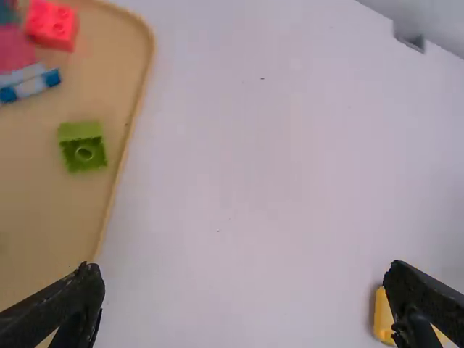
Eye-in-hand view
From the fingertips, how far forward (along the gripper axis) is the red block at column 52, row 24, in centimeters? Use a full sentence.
Along where the gripper points, the separation between its tips and the red block at column 52, row 24 is 20.0 centimeters.
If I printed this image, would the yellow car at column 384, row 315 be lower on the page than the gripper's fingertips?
Yes.
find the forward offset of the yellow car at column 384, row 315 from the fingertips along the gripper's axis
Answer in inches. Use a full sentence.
To be level with the yellow car at column 384, row 315, the gripper must still advance 5.3 inches.
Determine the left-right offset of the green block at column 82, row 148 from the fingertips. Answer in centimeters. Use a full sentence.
Measured left/right from the fingertips, the green block at column 82, row 148 sits 12.4 centimeters left.
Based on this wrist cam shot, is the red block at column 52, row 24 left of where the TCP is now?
yes
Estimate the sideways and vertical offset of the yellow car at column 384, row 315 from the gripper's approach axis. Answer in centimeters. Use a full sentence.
To line the gripper up with the yellow car at column 384, row 315 in its own frame, it should move 15.7 centimeters right and 19.5 centimeters down.
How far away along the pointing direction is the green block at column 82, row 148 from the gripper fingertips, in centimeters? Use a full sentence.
Along the tool axis, the green block at column 82, row 148 sits beyond the tool tip by 13.9 centimeters.
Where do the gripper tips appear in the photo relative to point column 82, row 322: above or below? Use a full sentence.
The gripper tips appear above point column 82, row 322 in the photo.
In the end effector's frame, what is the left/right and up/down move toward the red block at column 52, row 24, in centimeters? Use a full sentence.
To center the red block at column 52, row 24 on the tool axis, the gripper moves 15.8 centimeters left and 8.4 centimeters up.
